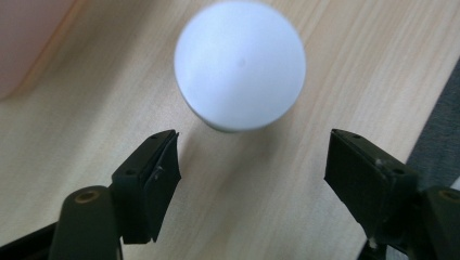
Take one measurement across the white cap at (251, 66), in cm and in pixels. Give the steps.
Actual size ≈ 4.1 cm
Endpoints: (175, 66), (306, 66)
Apparent size = 306 - 175 = 131 px
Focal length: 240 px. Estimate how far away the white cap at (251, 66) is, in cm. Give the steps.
Distance from the camera = focal length * actual size / apparent size = 240 * 4.1 / 131 = 7.5 cm
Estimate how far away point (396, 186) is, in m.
0.07
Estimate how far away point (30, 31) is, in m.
0.10
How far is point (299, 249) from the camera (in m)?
0.13
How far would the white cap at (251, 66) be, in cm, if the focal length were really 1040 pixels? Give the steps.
Distance from the camera = focal length * actual size / apparent size = 1040 * 4.1 / 131 = 32.5 cm
